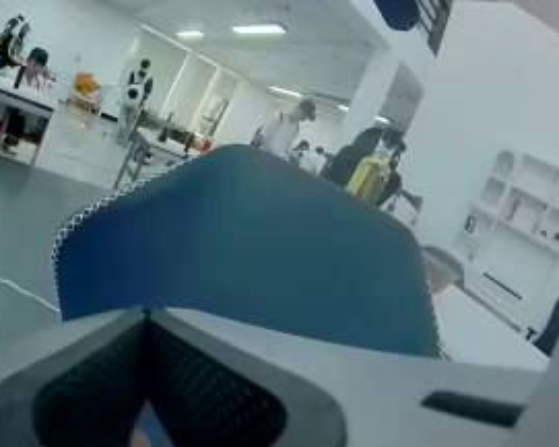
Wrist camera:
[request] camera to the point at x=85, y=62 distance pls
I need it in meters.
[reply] 4.22 m
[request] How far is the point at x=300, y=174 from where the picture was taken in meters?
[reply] 0.38 m
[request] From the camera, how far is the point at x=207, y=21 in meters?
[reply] 4.49 m
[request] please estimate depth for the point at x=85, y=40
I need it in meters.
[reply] 3.99 m
